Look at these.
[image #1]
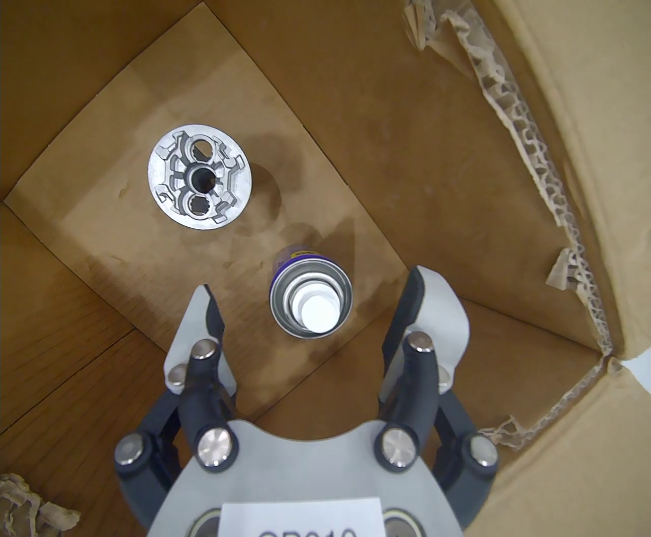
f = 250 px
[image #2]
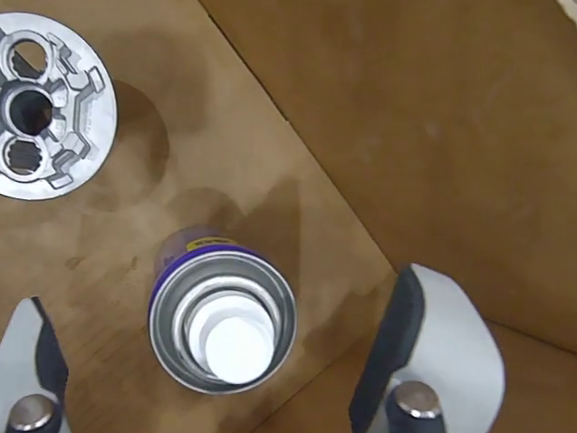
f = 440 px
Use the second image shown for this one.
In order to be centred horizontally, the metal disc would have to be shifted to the right.
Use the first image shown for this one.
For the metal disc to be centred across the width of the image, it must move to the right.
